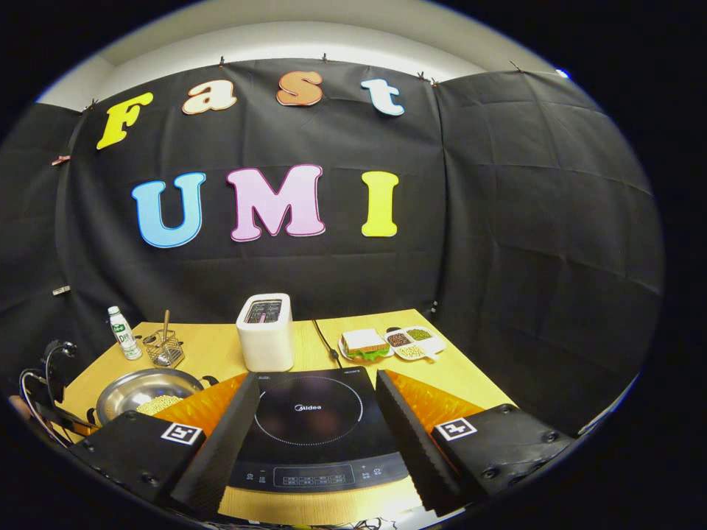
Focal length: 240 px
Report the depth value at point (281, 160). A rough figure will do. -> ~83 centimeters
Distance between point (493, 328) and point (144, 147) please
A rough figure will do. -> ~173 centimeters
Quick one: depth of point (442, 204)? A rough figure will do. -> ~109 centimeters
